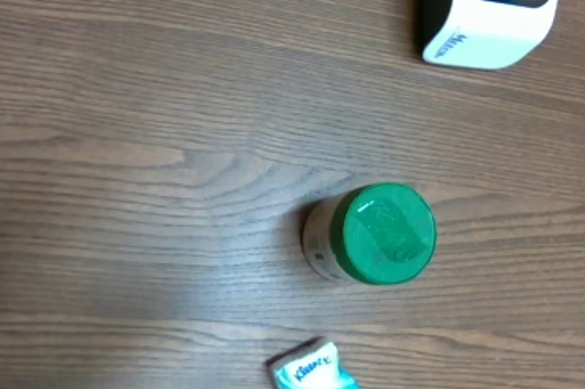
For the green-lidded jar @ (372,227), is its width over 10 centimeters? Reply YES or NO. NO.
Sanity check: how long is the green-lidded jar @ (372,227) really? Maybe 3.7 inches.
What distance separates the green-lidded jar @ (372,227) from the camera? 12.6 inches or so.
